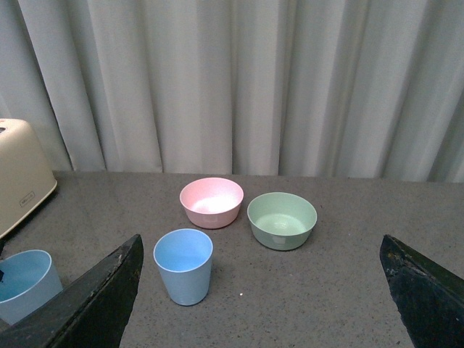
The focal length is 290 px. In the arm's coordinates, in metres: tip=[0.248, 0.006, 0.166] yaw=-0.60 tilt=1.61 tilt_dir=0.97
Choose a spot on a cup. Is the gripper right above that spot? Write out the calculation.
Cup: at (183, 253)
Going straight down, the gripper lands: below the image
Error right in the image ≈ -0.085 m
Error up in the image ≈ 0.238 m
Image right, in the arm's axes = (cos(yaw), sin(yaw)) = (cos(-0.60), sin(-0.60)) = (0.825, -0.565)
Image up, in the arm's axes = (-sin(yaw), cos(yaw)) = (0.565, 0.825)
Move = error right × image right + error up × image up = -0.085 × (0.825, -0.565) + 0.238 × (0.565, 0.825) = (0.064, 0.244) m
Goal = tip + move = (0.248, 0.006) + (0.064, 0.244) = (0.312, 0.250) m
Length of the move = √(0.064² + 0.244²) = 0.252 m
Lined up (within 0.02 m)? 0.252 ≥ 0.02, so no
